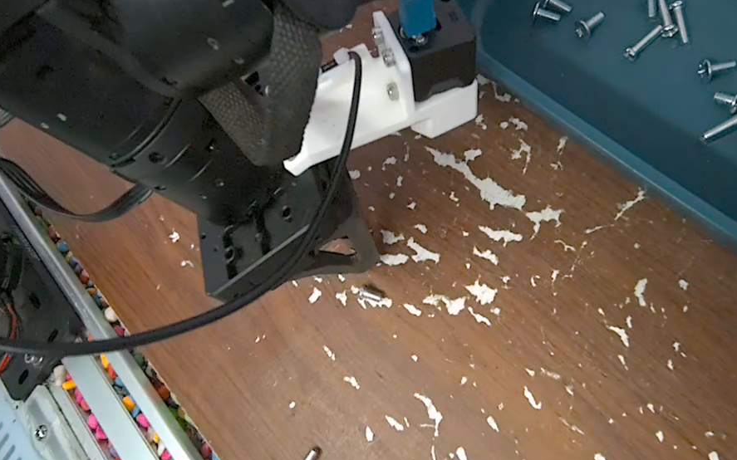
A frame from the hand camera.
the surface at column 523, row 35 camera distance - 32.5 centimeters
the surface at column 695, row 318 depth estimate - 26.1 centimeters
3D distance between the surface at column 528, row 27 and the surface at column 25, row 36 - 26.3 centimeters
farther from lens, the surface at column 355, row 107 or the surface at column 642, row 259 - the surface at column 642, row 259
